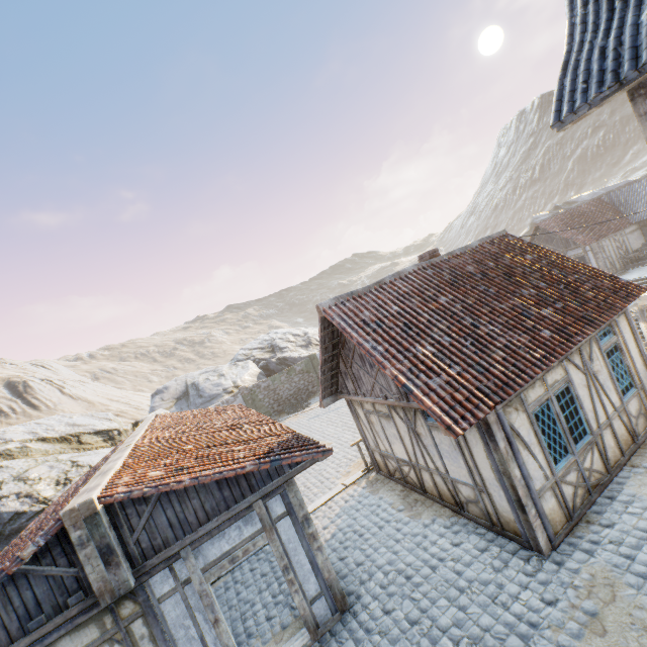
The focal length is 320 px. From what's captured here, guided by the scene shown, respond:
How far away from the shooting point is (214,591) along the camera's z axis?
882 cm

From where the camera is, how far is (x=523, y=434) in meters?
6.23

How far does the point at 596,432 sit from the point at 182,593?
8833mm

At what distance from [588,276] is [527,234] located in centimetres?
4534

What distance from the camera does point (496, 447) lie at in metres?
6.03

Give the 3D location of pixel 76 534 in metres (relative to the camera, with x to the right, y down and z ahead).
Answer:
(-3.76, 3.20, 4.92)

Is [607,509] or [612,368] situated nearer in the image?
[607,509]

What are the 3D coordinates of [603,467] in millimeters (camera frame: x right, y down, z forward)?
(6062, 3124, 7016)

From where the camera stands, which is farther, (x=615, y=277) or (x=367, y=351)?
(x=615, y=277)

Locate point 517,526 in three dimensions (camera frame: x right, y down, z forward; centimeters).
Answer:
(382, 400, 639)

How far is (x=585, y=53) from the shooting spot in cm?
480

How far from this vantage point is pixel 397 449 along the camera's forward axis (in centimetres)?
940

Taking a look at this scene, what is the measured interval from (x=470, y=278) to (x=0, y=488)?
67.2 ft

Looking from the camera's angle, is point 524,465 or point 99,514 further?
point 524,465

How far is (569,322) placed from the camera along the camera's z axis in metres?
7.62

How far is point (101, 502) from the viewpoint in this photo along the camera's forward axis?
17.0ft

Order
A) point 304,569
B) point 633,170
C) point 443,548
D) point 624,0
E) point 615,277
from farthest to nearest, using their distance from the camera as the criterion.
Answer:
point 633,170
point 615,277
point 443,548
point 304,569
point 624,0

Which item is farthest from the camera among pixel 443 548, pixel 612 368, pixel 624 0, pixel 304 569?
pixel 612 368

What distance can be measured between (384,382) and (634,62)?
22.0 feet

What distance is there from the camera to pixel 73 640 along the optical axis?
495cm

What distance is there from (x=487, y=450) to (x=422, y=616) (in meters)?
3.22

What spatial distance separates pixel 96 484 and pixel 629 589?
890cm

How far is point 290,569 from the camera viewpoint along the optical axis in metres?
6.26
